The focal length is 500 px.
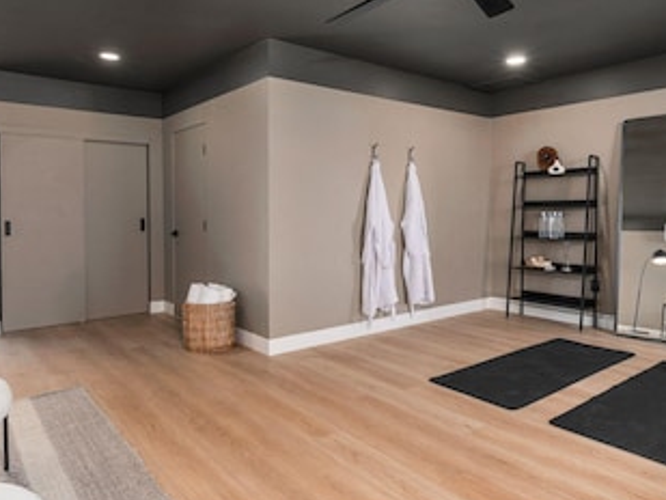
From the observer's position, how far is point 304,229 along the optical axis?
4175 millimetres

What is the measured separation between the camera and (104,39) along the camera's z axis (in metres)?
3.71

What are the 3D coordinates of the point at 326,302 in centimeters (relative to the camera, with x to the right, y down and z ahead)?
(-7, 42, 439)

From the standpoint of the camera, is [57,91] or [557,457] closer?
[557,457]

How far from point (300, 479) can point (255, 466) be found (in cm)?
24

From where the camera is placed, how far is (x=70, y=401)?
3.11 m

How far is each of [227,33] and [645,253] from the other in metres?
4.11

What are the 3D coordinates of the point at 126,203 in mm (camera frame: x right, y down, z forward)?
(-2298, -548, 5409)

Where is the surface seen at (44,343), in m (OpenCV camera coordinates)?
(-2.53, 0.78, 4.39)

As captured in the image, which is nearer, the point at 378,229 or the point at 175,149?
the point at 378,229

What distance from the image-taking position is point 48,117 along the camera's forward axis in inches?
189

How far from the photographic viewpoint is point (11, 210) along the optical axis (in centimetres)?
468

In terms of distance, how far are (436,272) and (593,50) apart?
2519mm

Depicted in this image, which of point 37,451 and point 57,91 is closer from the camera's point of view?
point 37,451

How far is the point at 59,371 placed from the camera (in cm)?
367

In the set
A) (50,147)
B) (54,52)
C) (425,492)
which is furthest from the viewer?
(50,147)

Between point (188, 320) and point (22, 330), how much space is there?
1961 millimetres

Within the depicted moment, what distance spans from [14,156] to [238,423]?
362cm

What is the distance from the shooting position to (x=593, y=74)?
4847mm

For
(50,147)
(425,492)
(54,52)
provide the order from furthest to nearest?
1. (50,147)
2. (54,52)
3. (425,492)

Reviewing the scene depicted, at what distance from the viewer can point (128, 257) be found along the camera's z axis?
5.48 meters

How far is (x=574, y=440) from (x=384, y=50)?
315cm

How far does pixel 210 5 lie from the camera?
3102mm
